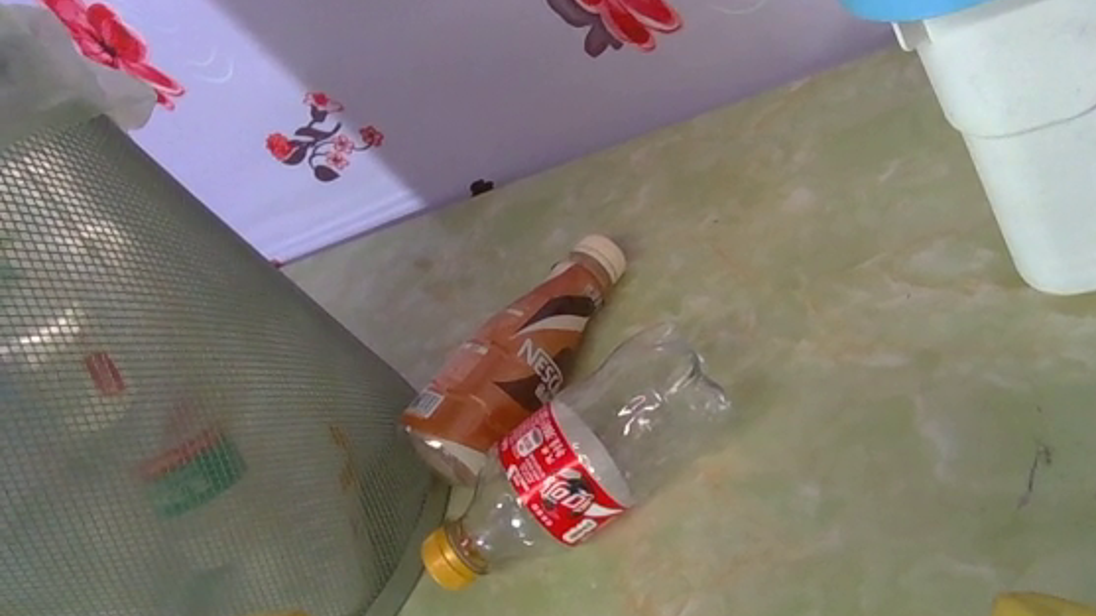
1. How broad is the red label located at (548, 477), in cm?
3 cm.
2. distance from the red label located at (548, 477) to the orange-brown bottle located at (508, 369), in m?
0.09 m.
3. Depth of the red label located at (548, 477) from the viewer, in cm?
33 cm.
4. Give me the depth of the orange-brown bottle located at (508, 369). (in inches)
16 in.
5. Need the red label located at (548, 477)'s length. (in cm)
6 cm.
